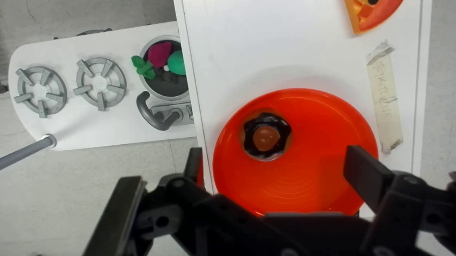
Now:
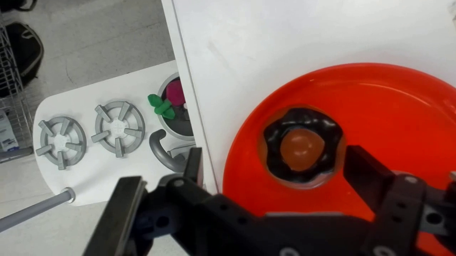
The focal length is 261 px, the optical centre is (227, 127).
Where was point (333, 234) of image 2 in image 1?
on the gripper
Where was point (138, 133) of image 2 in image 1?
[121, 90]
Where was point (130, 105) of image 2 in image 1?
[113, 63]
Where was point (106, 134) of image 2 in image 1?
[88, 88]
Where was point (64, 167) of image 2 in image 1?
[45, 115]
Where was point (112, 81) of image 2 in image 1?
[94, 37]
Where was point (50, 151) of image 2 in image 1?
[28, 99]
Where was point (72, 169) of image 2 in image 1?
[52, 117]
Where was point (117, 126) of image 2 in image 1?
[99, 81]
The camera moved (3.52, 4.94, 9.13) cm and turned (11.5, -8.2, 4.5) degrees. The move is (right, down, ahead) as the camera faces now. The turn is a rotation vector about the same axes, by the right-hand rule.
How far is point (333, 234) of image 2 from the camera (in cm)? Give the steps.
Same point in image 1: it moves with the camera, so can't triangulate
Depth by eye ≈ 8.7 cm
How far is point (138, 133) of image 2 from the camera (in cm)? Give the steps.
Same point in image 1: (121, 90)
Lens distortion: small
Without the rotation = (121, 90) rotated by (-11.5, 8.2, -4.5) degrees = (162, 150)
Disparity in x = 162 - 138 = 24 px
Pixels from centre = 162 - 227 = -65 px
Depth = (focal length * move right - pixels from centre * move ahead) / disparity = (261 * 3.52 - (-65) * 9.13) / 24 = (918.72 - (-593.45)) / 24 = 1512.17 / 24 = 63.0 cm
